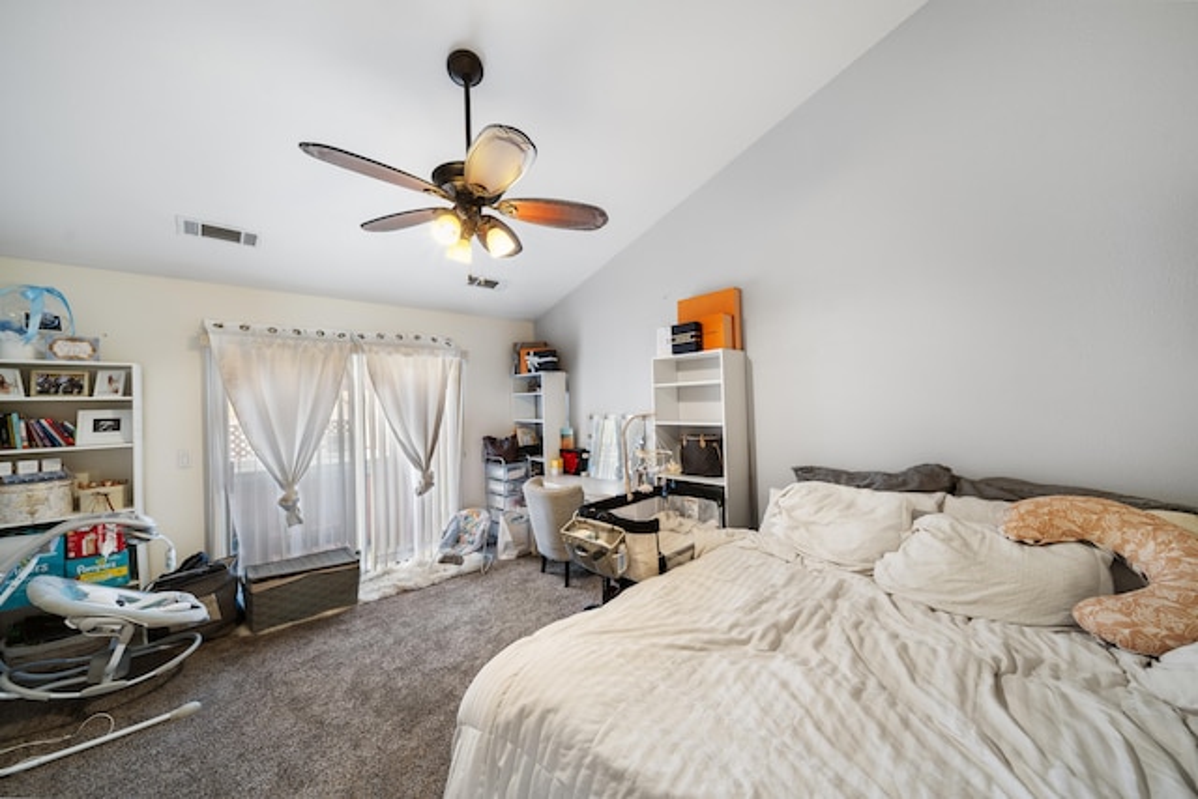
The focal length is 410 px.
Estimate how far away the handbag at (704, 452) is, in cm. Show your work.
Endpoints: (701, 433), (701, 476)
Actual span ≈ 30.0 cm
Span in pixels = 476 - 433 = 43 px
Depth = focal length × actual span / span in pixels = 410 × 30.0 / 43 = 286.0 cm
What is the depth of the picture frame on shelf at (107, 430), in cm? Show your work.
Endpoints: (75, 428), (132, 427)
Actual span ≈ 35.3 cm
Span in pixels = √((132 - 75)² + (428 - 427)²) = 57 px
Depth = focal length × actual span / span in pixels = 410 × 35.3 / 57 = 253.9 cm
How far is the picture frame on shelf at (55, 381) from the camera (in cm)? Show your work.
Endpoints: (29, 383), (90, 383)
Actual span ≈ 36.6 cm
Span in pixels = 90 - 29 = 61 px
Depth = focal length × actual span / span in pixels = 410 × 36.6 / 61 = 246.0 cm
